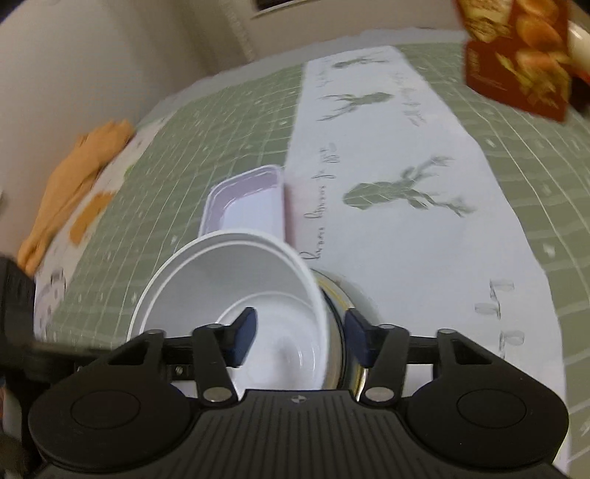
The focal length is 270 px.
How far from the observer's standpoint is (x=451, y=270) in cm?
24.0

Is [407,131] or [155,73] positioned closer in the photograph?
[407,131]

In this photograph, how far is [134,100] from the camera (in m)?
1.253

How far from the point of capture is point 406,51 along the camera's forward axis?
628 mm

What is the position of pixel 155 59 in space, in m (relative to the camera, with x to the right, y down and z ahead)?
(-0.961, -1.269, 1.336)

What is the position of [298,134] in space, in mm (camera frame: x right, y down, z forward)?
(-1, -213, 483)

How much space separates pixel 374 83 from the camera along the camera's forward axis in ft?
1.755

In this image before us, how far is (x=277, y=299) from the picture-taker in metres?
0.178

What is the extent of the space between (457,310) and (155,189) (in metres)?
0.610

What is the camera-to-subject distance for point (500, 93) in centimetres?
36.8

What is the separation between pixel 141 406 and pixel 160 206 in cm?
51.9

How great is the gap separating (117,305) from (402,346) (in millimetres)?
436

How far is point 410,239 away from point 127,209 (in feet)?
1.951

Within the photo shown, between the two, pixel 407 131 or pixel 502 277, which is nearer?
pixel 502 277

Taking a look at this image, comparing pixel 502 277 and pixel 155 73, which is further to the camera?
pixel 155 73

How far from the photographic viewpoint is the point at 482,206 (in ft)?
0.874

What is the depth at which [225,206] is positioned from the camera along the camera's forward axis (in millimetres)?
410

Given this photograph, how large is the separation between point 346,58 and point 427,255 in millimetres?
740

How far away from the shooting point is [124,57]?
1.104m

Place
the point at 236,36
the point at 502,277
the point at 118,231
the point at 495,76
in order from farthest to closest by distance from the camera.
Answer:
the point at 236,36 → the point at 118,231 → the point at 495,76 → the point at 502,277

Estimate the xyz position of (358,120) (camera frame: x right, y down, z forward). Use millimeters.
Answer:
(108, -231, 452)

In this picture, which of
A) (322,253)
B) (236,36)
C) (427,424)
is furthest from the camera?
(236,36)

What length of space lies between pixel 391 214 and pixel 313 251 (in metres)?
0.099
